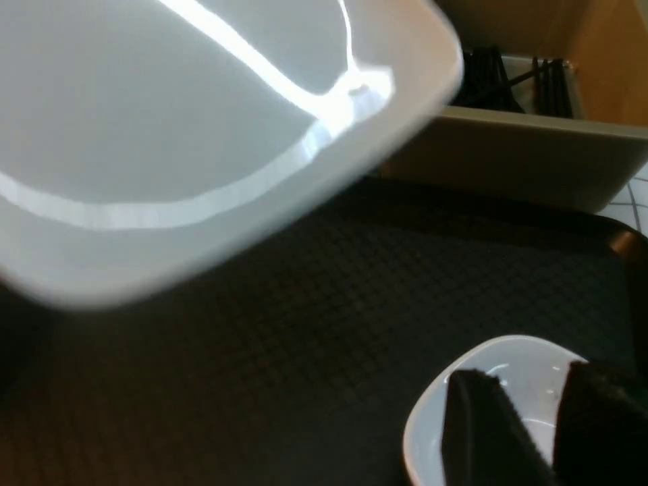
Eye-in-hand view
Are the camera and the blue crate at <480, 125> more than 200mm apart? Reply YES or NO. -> I don't see a blue crate.
how about pixel <374, 313>, is it farther than 200mm from the camera
Reply YES or NO. -> YES.
What's the range from the camera to pixel <327, 366>? I need it in millimeters. -> Around 369mm.
What distance separates the dish at <507, 354> from the camera? I need it in millimeters. -> Around 359mm.
